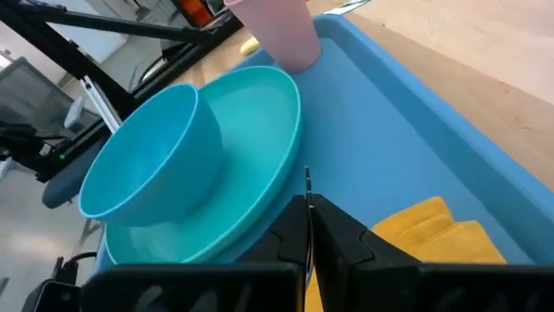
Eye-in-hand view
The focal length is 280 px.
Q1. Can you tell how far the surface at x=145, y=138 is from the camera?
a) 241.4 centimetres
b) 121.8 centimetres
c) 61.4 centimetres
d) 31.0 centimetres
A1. d

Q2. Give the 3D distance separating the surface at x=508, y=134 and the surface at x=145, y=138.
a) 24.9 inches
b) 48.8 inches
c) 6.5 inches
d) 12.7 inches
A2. d

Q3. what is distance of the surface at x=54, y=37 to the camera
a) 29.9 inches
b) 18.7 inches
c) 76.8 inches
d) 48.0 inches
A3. b

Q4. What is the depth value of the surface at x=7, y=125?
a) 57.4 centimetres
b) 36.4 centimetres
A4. a

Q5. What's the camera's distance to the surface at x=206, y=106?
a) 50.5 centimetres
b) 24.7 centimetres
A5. b

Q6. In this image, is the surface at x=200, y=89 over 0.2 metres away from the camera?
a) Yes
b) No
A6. a

